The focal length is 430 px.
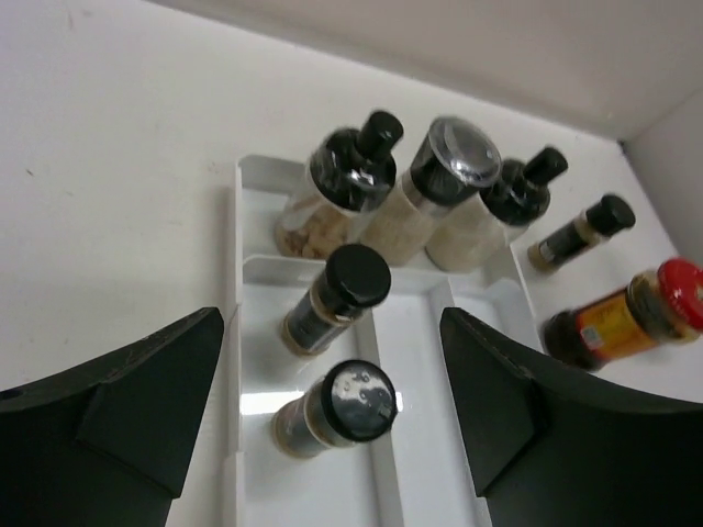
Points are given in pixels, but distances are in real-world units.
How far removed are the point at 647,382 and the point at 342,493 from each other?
1.262 feet

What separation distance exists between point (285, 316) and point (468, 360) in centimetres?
22.1

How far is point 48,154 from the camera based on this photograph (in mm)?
322

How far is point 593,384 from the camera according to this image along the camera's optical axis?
0.261 ft

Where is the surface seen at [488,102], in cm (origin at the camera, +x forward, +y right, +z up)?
(62.0, 21.1, 24.3)

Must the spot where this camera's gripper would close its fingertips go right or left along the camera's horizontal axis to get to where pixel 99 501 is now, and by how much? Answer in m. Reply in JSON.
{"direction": "left", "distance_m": 0.040}

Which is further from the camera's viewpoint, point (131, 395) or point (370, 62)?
point (370, 62)

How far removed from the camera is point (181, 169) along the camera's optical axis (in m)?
0.362

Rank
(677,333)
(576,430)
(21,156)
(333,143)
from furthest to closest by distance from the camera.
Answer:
(677,333), (21,156), (333,143), (576,430)

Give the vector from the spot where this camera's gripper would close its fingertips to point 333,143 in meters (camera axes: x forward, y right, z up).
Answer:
(0.134, -0.002, 0.100)

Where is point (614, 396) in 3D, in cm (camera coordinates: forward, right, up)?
(7.0, 4.5, -2.1)

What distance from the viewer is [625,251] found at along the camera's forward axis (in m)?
0.577

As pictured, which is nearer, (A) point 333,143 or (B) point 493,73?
(A) point 333,143

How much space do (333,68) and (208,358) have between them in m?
0.462

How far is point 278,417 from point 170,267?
0.136 meters

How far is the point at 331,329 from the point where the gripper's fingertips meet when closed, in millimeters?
125

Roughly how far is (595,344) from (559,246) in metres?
0.116

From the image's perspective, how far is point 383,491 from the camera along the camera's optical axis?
0.945 ft

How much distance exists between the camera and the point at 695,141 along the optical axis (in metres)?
0.675

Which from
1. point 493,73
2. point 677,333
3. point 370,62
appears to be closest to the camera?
point 677,333

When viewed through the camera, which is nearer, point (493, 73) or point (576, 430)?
point (576, 430)

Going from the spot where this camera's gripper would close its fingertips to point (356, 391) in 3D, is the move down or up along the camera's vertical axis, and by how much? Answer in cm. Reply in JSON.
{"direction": "down", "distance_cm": 4.4}

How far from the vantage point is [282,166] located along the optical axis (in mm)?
360

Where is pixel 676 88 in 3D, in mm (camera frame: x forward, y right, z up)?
(664, 521, 284)

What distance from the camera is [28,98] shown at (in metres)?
0.337

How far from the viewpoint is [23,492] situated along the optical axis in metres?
0.062

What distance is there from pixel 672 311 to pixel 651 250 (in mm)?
340
